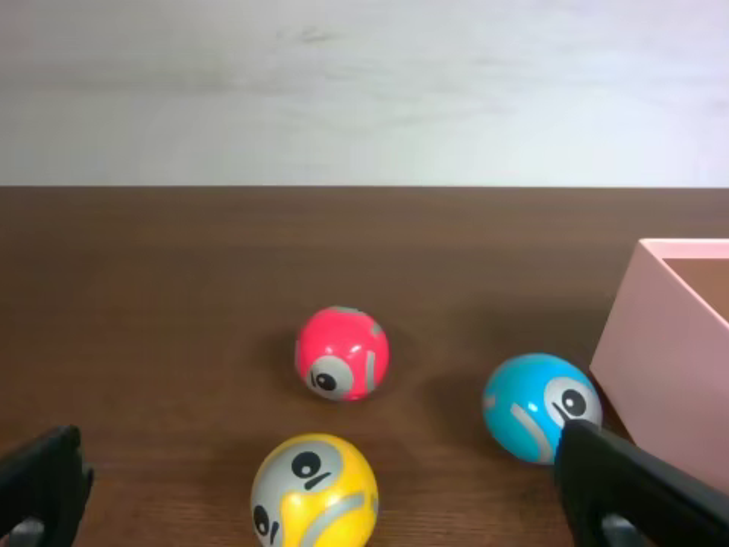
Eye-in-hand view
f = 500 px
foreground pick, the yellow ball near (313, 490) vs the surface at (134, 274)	The yellow ball near (313, 490)
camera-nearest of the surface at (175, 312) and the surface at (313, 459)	The surface at (313, 459)
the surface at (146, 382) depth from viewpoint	32.5 cm
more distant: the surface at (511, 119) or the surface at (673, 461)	The surface at (511, 119)
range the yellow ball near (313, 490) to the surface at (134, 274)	31.7 cm
